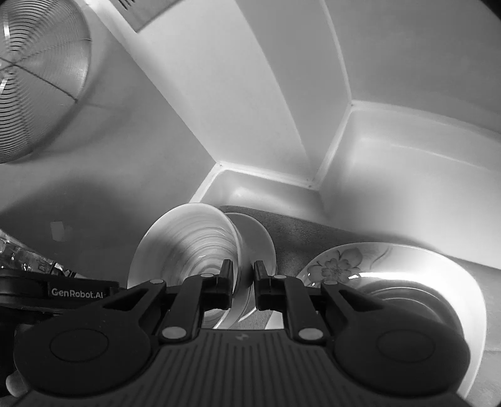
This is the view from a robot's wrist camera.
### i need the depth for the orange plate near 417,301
The orange plate near 417,301 sits about 0.16 metres away.

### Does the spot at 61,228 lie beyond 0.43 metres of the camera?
no

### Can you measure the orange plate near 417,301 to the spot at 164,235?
Roughly 0.23 metres in a straight line.

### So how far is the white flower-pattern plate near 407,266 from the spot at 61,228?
About 0.34 metres apart.

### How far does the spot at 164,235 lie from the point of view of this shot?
The spot at 164,235 sits about 0.19 metres away.

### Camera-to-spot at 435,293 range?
About 0.15 metres from the camera.

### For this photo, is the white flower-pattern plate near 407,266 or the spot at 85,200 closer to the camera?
That would be the white flower-pattern plate near 407,266.

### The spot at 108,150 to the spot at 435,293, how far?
approx 0.35 metres

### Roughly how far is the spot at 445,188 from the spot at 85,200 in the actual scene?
Straight line: 0.42 metres.

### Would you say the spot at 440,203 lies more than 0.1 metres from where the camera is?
yes

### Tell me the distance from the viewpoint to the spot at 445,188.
0.21 metres or so.

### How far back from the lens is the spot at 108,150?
Depth: 0.21 metres.

